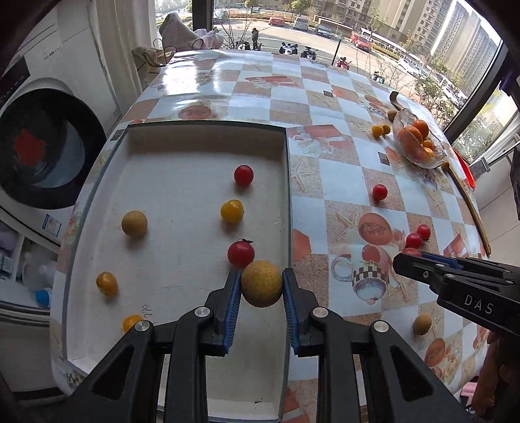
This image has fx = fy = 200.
Q1. If this image were projected onto a thin translucent screen, which side of the round tan fruit at (134, 224) would the red cherry tomato at (244, 175) seem to be on, left or right, to someone standing behind the screen?
(A) right (B) left
A1. (B) left

Q2. In standard pixel coordinates, does the round yellow-green fruit at (260, 282) have a smaller x-coordinate than the round tan fruit at (134, 224)?
(A) yes (B) no
A2. (B) no

Q3. Which way should the wrist camera pan, left or right, to push the shallow white tray at (170, 170) out of the image soonest?
(A) left (B) right
A3. (B) right

